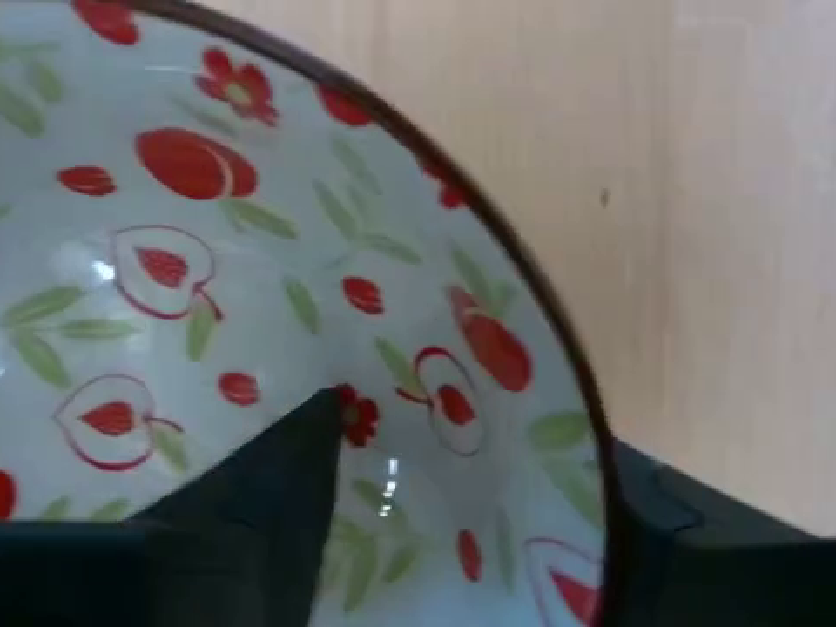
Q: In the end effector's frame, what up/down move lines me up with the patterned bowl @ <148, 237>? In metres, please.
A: up: 0.031 m
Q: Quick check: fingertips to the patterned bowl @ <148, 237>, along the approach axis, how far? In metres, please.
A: 0.018 m
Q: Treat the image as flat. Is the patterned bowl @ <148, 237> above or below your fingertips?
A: above
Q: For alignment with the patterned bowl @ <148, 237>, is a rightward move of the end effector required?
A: no
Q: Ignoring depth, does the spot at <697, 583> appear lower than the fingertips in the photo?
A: yes
